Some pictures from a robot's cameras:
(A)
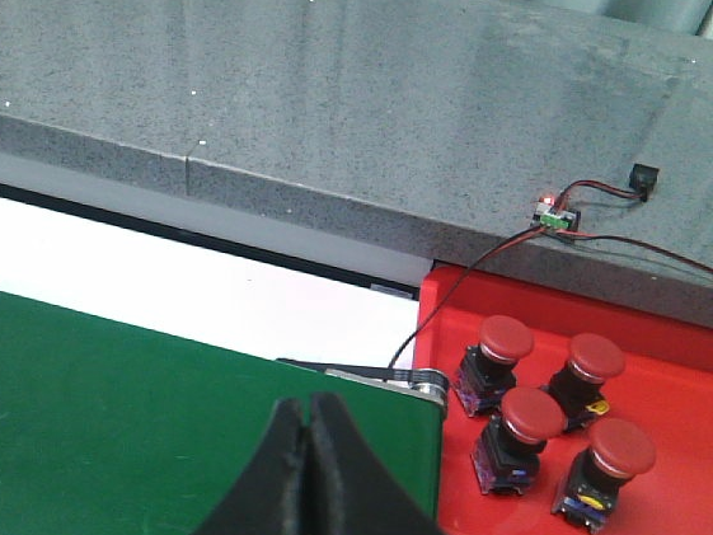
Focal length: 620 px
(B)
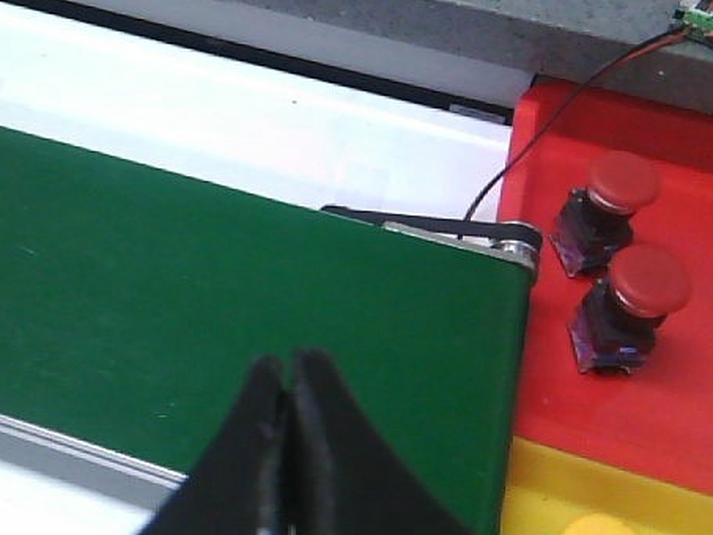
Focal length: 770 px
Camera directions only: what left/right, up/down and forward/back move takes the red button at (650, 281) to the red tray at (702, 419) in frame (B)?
Right: 4.5cm, down: 7.6cm, forward: 3.8cm.
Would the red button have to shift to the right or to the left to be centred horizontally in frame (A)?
Left.
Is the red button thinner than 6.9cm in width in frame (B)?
Yes.
